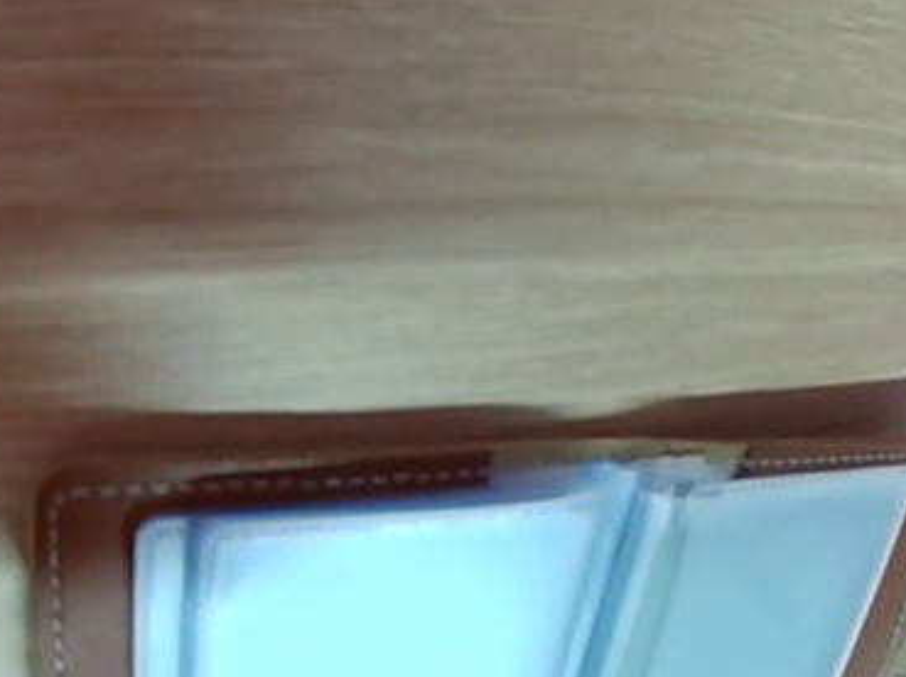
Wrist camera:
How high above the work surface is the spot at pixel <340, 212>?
0.0 inches
